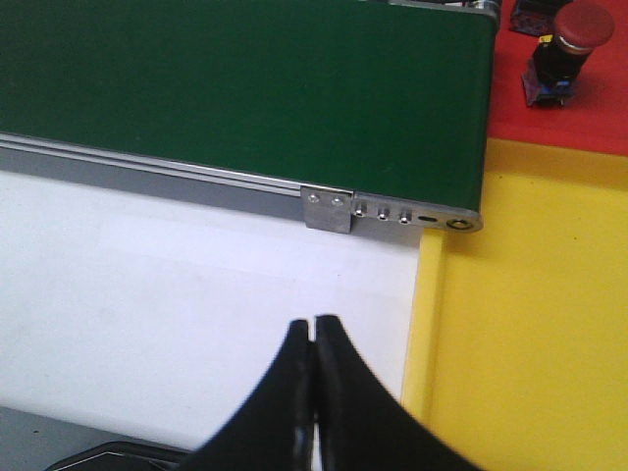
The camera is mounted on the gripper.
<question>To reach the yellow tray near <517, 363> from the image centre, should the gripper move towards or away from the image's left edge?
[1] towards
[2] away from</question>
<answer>[2] away from</answer>
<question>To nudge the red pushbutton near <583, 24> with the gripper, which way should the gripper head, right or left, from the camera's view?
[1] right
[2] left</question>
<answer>[1] right</answer>
